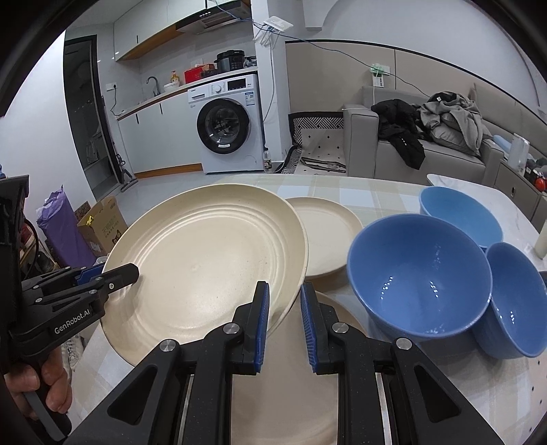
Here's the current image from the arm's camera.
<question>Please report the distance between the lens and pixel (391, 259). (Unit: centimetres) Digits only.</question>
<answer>26.2</answer>
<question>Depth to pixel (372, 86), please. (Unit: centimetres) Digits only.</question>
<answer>161.2</answer>
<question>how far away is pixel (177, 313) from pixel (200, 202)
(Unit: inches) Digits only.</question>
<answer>4.6</answer>
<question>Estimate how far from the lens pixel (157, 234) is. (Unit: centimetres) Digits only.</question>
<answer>19.5</answer>
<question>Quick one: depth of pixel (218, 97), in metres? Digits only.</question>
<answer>1.482</answer>
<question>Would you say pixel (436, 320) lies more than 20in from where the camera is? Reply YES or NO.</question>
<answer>NO.</answer>
